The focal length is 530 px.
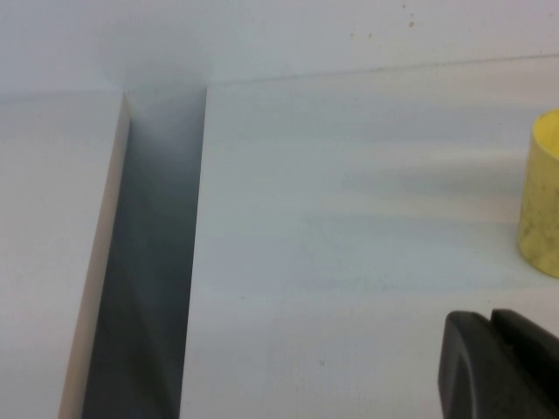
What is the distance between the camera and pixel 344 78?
0.541m

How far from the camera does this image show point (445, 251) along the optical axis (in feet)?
1.113

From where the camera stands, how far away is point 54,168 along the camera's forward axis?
46.0 centimetres

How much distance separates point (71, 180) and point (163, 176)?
0.168 meters

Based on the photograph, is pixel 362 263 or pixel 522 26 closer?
pixel 362 263

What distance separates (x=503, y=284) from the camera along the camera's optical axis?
0.316m

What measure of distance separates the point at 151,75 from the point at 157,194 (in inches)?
5.55

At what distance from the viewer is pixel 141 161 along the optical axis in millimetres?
594

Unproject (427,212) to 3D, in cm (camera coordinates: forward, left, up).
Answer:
(37.1, -10.6, 0.3)

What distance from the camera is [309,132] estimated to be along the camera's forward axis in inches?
18.27

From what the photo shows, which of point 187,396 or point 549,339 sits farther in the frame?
point 187,396

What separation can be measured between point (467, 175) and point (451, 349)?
0.320 m

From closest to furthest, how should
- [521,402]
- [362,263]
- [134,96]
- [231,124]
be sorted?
[521,402] < [362,263] < [231,124] < [134,96]

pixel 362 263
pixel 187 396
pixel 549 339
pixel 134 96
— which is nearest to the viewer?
pixel 549 339

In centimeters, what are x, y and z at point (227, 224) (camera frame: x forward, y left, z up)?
(37.3, 3.5, -0.6)

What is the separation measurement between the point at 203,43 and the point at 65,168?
0.183 m

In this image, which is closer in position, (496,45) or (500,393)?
(500,393)

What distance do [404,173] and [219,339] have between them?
0.200 meters

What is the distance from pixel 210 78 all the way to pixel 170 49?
0.049 metres

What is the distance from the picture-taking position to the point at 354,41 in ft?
1.742

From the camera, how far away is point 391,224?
362 millimetres

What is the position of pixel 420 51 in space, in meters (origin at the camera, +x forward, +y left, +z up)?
(0.540, -0.147, 0.169)

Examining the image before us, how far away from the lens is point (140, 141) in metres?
0.582
